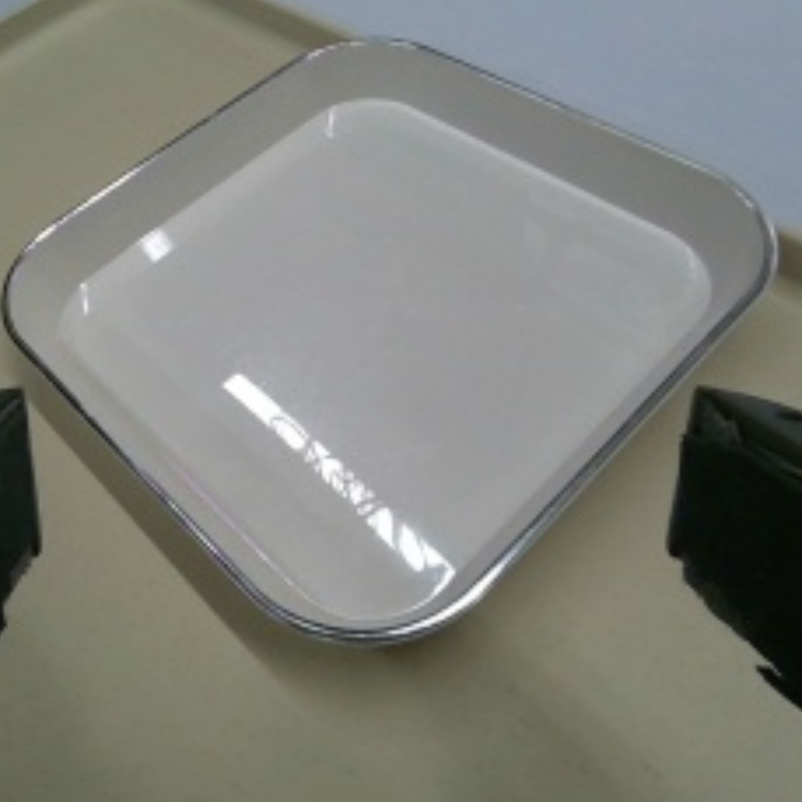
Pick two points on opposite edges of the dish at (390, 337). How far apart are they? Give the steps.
True size ≈ 15.2 cm
Opposite edges: (170, 507), (566, 111)
Size in pixels = sqrt((566 - 170)^2 + (507 - 111)^2) = 560 px
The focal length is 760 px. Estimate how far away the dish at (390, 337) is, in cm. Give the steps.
Depth = focal length * true size / size in pixels = 760 * 15.2 / 560 = 20.6 cm
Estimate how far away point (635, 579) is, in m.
0.153
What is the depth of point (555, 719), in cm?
14.1
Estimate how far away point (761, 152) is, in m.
0.216
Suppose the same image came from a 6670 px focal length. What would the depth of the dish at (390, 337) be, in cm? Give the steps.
Depth = focal length * true size / size in pixels = 6670 * 15.2 / 560 = 181.0 cm
